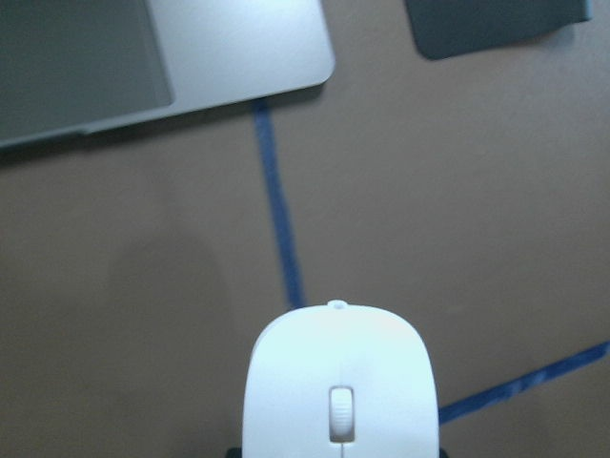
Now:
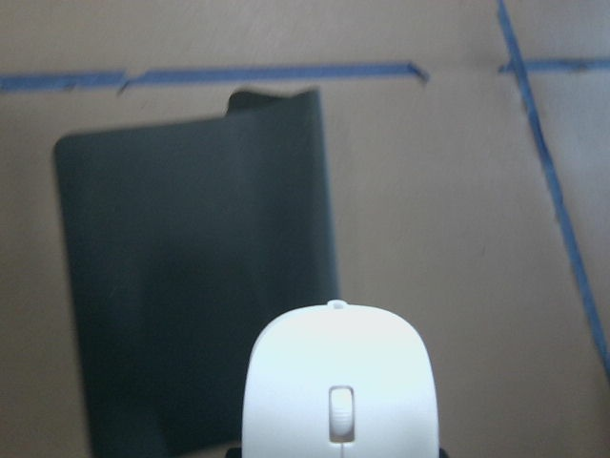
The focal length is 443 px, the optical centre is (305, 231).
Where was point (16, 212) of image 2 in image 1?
out of view
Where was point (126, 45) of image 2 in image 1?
out of view
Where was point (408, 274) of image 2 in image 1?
out of view
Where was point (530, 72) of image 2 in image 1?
out of view
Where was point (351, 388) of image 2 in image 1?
moved
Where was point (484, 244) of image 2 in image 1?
out of view
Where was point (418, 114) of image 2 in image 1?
out of view
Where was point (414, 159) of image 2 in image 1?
out of view
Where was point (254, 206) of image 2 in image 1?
out of view
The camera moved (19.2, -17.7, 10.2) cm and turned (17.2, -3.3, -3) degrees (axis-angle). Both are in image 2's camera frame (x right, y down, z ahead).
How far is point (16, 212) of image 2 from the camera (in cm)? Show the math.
Same point in image 1: out of view, so can't triangulate
Depth by eye ≈ 21.5 cm
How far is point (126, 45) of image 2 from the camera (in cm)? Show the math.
Same point in image 1: out of view, so can't triangulate
Depth by eye ≈ 25.2 cm
